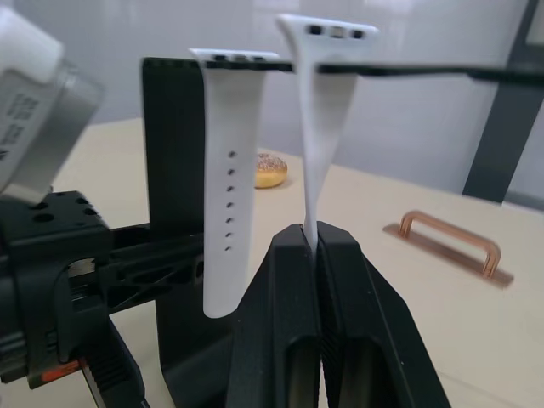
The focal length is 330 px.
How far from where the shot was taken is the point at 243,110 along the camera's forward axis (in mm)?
127

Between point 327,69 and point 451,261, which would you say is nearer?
point 327,69

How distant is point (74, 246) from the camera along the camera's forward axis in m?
0.102

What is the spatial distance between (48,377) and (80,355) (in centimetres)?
1.6

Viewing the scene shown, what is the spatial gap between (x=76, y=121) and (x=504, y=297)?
0.355 metres

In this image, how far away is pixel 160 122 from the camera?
0.119m

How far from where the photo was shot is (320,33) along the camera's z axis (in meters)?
0.075

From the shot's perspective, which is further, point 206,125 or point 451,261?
point 451,261

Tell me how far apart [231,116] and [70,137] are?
5.7 centimetres

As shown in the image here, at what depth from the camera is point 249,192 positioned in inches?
5.81

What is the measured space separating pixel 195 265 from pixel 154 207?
0.034 meters

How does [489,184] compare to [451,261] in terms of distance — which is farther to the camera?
[489,184]

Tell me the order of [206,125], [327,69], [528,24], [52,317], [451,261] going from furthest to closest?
[528,24], [451,261], [206,125], [52,317], [327,69]

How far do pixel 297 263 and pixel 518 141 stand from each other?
27.32 inches

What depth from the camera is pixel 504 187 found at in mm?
622

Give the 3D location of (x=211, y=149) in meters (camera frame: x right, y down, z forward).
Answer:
(-0.023, -0.019, 0.129)

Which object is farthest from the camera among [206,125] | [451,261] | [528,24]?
[528,24]

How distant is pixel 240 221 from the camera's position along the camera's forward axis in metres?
0.151

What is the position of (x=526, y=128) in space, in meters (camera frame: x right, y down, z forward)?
(0.452, -0.125, 0.583)

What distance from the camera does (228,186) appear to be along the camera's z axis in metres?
0.140

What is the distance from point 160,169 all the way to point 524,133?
0.682m

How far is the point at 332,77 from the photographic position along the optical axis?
0.076m

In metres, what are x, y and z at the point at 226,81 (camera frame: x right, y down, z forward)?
(-0.015, -0.042, 0.118)
